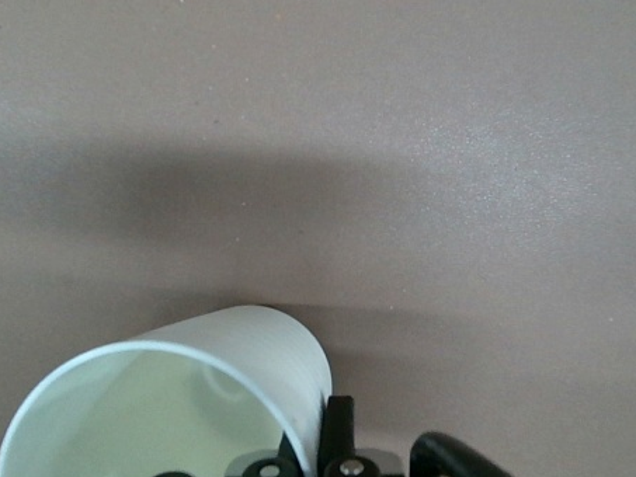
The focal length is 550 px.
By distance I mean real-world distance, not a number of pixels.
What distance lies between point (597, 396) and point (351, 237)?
0.109 m

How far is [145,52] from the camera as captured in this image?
0.634 feet

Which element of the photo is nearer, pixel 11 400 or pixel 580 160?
pixel 580 160

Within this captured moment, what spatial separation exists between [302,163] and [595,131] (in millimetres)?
105

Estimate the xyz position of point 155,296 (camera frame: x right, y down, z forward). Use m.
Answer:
(-0.059, 0.021, 0.202)

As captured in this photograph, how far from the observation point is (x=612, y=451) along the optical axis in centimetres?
19.7

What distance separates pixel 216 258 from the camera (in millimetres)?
199

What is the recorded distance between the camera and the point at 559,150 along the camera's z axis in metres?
0.187

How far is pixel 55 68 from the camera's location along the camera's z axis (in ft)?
0.642

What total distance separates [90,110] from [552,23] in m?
0.166

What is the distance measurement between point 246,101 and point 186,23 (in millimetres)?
34

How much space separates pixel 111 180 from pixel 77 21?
5.6 cm

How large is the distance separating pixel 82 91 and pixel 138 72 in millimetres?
21

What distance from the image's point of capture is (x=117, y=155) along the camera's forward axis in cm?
19.8

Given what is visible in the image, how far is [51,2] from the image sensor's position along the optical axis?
19.3 cm

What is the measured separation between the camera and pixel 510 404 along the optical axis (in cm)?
19.8

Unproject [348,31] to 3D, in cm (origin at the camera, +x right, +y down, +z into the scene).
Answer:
(1.1, -7.2, 18.8)

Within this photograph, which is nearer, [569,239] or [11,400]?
[569,239]

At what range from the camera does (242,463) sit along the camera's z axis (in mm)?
198

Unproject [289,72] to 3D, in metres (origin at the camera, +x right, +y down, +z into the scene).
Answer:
(-0.010, -0.059, 0.191)
